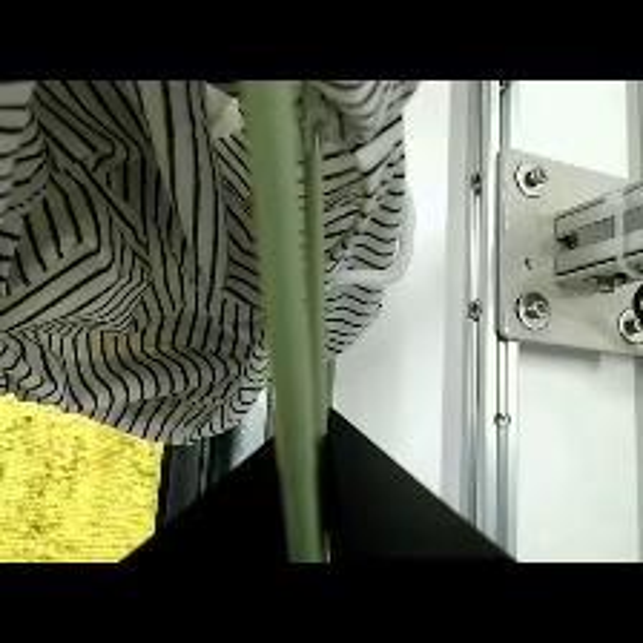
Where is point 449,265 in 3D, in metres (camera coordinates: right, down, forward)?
(0.075, -0.034, 0.350)

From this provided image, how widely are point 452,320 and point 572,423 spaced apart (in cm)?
9.0

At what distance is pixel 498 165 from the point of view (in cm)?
35.5

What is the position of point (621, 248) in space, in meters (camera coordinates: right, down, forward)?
(0.145, -0.038, 0.311)

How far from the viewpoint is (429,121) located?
357mm

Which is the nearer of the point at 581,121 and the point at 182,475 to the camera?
the point at 182,475

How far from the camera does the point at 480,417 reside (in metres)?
0.335

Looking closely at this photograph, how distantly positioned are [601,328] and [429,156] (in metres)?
0.127

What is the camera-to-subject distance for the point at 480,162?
0.359 metres

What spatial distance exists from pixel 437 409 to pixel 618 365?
0.124 metres

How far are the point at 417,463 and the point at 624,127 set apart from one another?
245 mm

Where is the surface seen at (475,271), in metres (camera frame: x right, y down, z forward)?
(0.088, -0.031, 0.350)

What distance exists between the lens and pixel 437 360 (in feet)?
1.114

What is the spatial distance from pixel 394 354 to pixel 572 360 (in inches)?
4.34

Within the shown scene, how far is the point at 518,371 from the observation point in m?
0.339

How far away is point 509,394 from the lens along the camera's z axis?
1.103ft

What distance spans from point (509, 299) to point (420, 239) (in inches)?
2.08

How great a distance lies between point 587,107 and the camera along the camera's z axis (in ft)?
1.311

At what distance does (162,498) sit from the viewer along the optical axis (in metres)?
0.283
